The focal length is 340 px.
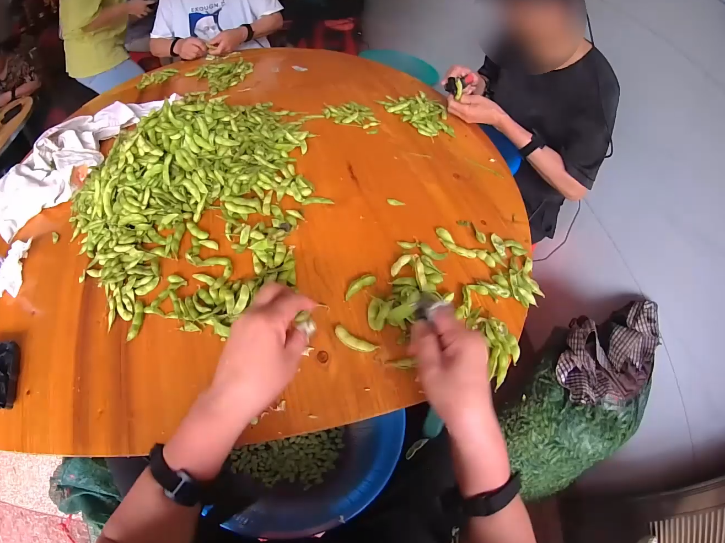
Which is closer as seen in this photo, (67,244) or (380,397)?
(380,397)

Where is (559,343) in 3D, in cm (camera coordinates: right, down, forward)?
(53.8, 18.7, 78.9)

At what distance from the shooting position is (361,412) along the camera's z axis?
354 millimetres

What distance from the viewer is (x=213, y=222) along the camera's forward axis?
0.471 meters

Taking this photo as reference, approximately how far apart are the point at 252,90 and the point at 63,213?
0.532 meters

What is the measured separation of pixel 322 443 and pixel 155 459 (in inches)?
16.30

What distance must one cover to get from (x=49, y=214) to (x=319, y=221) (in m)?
0.587

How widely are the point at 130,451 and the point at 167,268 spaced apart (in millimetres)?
259

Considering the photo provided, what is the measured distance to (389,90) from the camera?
0.773 metres

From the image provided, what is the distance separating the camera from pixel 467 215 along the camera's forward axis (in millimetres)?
540

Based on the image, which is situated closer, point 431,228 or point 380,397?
point 380,397

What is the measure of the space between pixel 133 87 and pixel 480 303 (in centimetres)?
110.9

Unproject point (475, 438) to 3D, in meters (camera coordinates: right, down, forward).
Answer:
(0.105, 0.146, 0.264)

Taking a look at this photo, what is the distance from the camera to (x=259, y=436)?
32.4 cm

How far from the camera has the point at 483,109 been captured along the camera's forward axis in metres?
0.668

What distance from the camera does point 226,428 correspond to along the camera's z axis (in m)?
0.251

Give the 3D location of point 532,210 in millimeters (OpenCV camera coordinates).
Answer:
(466, -166, 831)

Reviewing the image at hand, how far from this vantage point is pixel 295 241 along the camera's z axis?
0.471 meters

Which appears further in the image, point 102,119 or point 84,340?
point 102,119

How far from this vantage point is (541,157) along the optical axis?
66.7 centimetres

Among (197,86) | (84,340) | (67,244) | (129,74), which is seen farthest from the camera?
(129,74)

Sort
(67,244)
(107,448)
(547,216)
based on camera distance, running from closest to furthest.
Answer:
(107,448) → (67,244) → (547,216)

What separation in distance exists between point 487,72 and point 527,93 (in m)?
0.213
